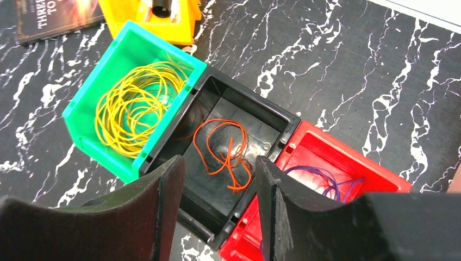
<question>To the gripper's fingertips, which is closer: the green bin at pixel 81,104 or the red bin at pixel 326,146? Answer in JSON.</question>
<answer>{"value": "red bin"}</answer>
<question>Measured from the camera's view, what's the offset of the green bin at pixel 81,104 from the black bin at pixel 271,117 in left/right, up/down and forward/back? Answer in centimetres. Positive means left and down and forward. Answer in JSON.</question>
<answer>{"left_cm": 22.9, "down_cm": -1.7, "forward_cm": 1.3}</answer>
